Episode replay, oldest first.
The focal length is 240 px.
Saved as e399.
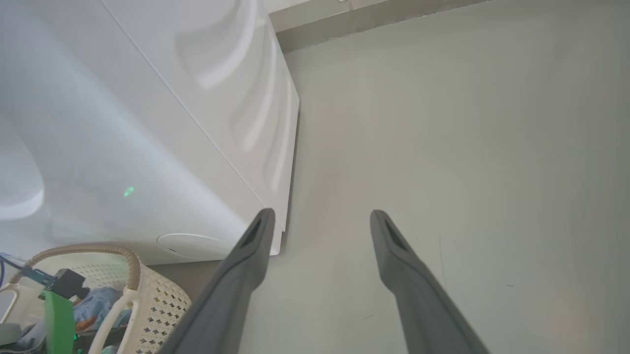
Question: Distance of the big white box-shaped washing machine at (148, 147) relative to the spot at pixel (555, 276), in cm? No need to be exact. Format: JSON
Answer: {"answer_cm": 39}

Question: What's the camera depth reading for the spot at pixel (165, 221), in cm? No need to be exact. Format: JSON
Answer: {"answer_cm": 25}

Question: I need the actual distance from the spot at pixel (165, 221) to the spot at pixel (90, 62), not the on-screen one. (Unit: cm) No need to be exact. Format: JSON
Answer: {"answer_cm": 17}

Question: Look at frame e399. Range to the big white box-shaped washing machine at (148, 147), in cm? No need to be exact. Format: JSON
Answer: {"answer_cm": 16}

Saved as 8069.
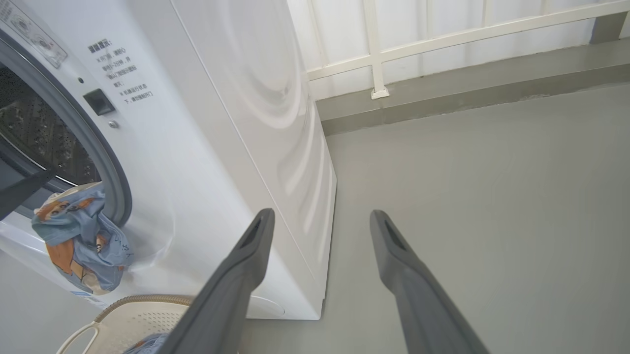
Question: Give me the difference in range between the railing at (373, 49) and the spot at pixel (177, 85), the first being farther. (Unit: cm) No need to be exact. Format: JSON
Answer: {"answer_cm": 53}

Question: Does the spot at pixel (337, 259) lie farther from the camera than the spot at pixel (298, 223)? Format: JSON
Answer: {"answer": true}

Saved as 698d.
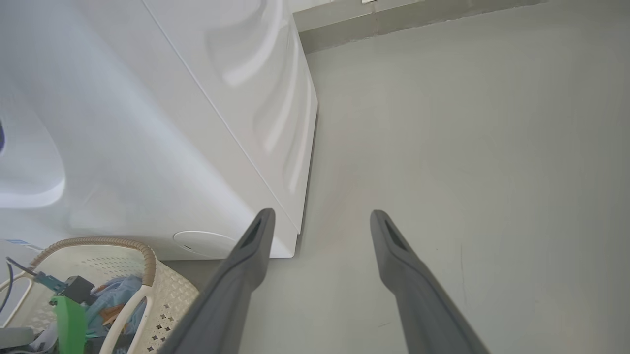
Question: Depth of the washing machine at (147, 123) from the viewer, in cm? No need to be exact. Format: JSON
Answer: {"answer_cm": 15}

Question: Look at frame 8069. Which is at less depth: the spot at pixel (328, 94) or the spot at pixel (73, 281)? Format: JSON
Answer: {"answer": "spot at pixel (73, 281)"}

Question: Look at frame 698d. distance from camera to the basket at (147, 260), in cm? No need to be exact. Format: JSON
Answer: {"answer_cm": 28}

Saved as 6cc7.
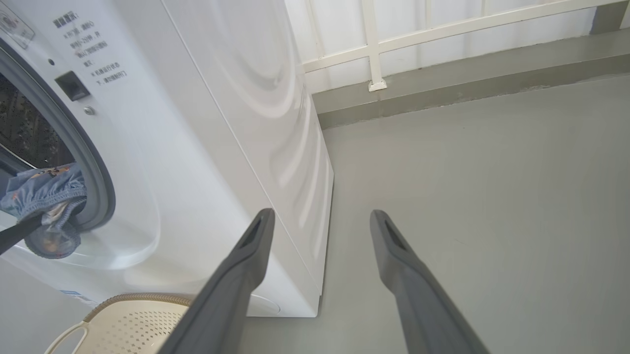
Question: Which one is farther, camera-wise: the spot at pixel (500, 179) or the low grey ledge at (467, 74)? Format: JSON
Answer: {"answer": "low grey ledge at (467, 74)"}

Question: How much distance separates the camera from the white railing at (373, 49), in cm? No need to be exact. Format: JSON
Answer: {"answer_cm": 68}

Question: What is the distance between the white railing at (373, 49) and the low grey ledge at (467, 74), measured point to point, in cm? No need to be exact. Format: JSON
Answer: {"answer_cm": 28}

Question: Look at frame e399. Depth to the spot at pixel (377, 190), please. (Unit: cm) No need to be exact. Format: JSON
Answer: {"answer_cm": 36}

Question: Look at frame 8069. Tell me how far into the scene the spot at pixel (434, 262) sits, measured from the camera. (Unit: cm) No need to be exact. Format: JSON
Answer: {"answer_cm": 41}

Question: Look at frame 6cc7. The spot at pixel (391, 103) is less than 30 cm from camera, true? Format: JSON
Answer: {"answer": false}

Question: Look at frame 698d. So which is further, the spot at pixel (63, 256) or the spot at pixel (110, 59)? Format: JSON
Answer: {"answer": "spot at pixel (63, 256)"}

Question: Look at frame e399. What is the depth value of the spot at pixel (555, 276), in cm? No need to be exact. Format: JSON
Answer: {"answer_cm": 24}

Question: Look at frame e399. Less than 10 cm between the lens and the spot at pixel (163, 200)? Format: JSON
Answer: {"answer": false}

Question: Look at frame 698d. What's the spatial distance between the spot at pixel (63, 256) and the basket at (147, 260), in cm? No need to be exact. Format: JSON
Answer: {"answer_cm": 16}

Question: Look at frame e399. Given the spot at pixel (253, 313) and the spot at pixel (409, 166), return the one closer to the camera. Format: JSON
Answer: {"answer": "spot at pixel (253, 313)"}

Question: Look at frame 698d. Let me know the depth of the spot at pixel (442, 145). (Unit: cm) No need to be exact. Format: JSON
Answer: {"answer_cm": 38}

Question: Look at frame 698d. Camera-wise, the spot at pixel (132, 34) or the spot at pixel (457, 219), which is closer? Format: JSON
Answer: {"answer": "spot at pixel (132, 34)"}

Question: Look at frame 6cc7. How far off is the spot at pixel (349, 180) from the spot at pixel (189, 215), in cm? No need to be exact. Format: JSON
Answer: {"answer_cm": 42}

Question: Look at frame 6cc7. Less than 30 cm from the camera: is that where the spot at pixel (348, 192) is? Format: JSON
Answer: {"answer": false}

